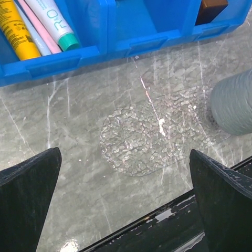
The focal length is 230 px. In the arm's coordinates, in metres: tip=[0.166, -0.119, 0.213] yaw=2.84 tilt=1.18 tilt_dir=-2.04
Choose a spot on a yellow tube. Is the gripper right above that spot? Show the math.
Yellow tube: at (11, 27)
Spot straight below the gripper: (78, 172)
Error right in the image: about -0.112 m
Error up in the image: about 0.194 m
Image right, in the arm's axes = (cos(yaw), sin(yaw)) = (cos(2.84), sin(2.84)) = (-0.955, 0.297)
Image up, in the arm's axes = (-sin(yaw), cos(yaw)) = (-0.297, -0.955)
Move = error right * image right + error up * image up = -0.112 * (-0.955, 0.297) + 0.194 * (-0.297, -0.955) = (0.049, -0.219) m
Target = tip + move = (0.166, -0.119) + (0.049, -0.219) = (0.215, -0.338) m
Distance to move = sqrt(0.049^2 + (-0.219)^2) = 0.224 m
Lined up (within 0.02 m)? 0.224 >= 0.02, so no
